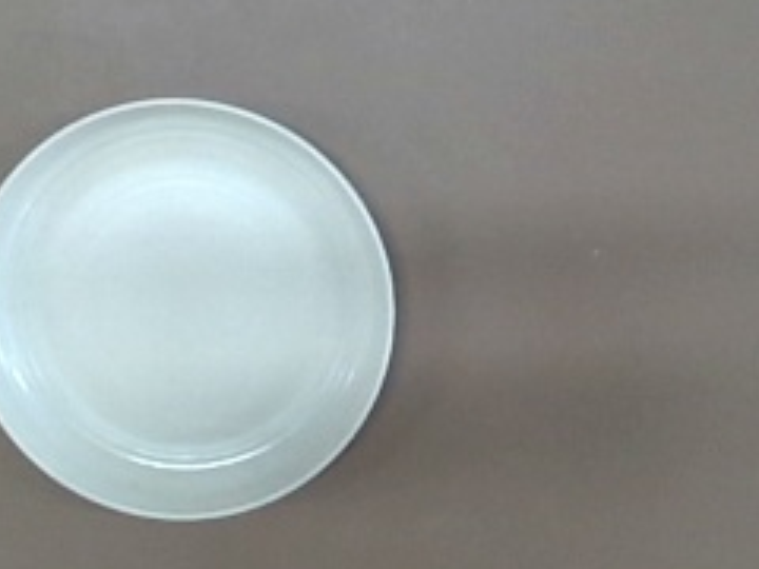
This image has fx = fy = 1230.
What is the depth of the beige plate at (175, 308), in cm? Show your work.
Real size: about 19.8 cm
Edge pixels: (180, 99), (180, 520)
Apparent size = 520 - 99 = 421 px
Depth = focal length * real size / apparent size = 1230 * 19.8 / 421 = 57.8 cm
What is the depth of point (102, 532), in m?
0.60
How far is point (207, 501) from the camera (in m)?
0.58
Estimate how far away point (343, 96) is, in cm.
57.5
